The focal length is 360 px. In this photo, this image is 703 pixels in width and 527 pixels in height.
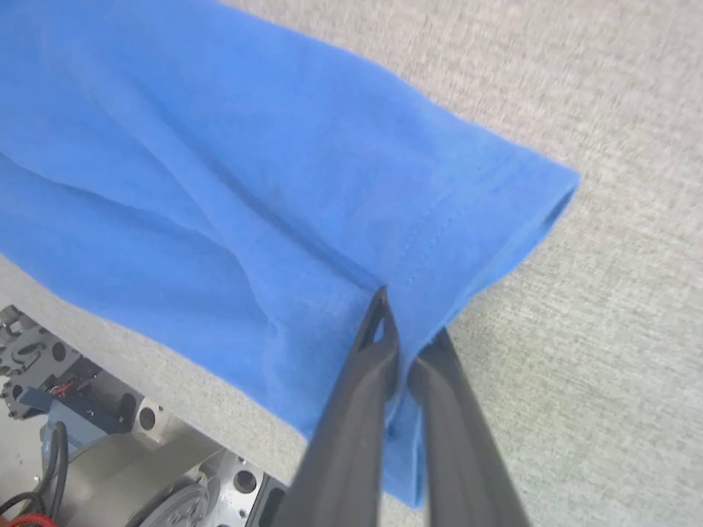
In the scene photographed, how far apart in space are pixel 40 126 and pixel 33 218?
0.139 ft

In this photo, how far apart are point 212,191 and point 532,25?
0.119 metres

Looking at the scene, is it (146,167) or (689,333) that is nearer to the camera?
(689,333)

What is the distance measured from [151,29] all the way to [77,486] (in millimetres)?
370

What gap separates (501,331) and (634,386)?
0.042m

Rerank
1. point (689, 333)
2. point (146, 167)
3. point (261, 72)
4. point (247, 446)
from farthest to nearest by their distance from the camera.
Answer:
point (247, 446), point (146, 167), point (261, 72), point (689, 333)

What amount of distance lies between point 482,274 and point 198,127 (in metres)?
0.115

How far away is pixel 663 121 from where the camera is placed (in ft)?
0.306

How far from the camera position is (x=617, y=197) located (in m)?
0.098

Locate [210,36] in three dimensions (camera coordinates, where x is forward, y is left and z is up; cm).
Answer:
(13.3, 5.0, 8.1)

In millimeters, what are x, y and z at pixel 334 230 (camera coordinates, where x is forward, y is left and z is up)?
(123, 5, 11)

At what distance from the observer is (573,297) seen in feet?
0.343

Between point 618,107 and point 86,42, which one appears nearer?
point 618,107

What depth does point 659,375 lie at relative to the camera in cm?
9.9

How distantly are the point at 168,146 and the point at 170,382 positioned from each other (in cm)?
11.3

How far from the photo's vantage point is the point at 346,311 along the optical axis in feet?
0.375

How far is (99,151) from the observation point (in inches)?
6.16

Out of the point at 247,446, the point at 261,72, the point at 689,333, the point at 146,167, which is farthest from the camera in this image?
the point at 247,446

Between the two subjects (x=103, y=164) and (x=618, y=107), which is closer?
(x=618, y=107)

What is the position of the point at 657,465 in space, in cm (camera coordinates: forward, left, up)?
(10.1, -9.5, -6.3)

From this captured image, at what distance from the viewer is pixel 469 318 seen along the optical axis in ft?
0.380

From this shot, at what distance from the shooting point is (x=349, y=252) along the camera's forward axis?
0.399ft

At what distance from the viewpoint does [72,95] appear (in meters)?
0.160
